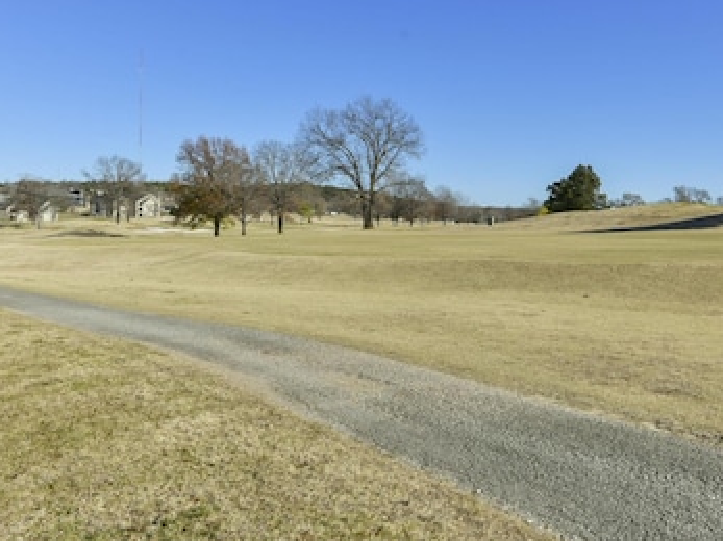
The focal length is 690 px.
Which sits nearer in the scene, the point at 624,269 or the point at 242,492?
the point at 242,492

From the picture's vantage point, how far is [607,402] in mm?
7675

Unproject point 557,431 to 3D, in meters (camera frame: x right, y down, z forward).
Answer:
(1.91, 1.55, 6.68)

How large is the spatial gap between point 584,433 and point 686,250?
69.9ft

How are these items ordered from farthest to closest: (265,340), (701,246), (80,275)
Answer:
(80,275) → (701,246) → (265,340)

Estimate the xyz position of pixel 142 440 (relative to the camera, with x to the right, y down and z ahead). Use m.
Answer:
(-1.93, 1.50, 6.57)

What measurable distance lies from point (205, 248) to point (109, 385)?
30.7 metres

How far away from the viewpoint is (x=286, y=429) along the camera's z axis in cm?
683

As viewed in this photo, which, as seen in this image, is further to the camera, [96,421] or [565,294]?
[565,294]

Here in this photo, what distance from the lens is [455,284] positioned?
73.5ft

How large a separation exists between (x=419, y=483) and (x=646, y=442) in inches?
91.2

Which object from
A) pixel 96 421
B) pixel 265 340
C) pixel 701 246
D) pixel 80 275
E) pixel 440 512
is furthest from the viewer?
pixel 80 275

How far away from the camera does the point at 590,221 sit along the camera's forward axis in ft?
231

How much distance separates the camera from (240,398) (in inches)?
317

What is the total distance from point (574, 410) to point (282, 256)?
981 inches

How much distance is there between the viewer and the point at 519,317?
15123mm

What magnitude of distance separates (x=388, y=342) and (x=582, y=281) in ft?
33.5

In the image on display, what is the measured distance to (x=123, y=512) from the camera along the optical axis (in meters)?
5.02

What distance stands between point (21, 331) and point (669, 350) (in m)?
10.9

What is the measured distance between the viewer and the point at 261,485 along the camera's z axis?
5389mm

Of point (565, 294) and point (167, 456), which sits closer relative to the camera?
point (167, 456)

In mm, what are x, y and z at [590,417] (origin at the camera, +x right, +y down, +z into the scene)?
(2393, 1517, 7124)

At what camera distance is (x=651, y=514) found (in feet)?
15.5
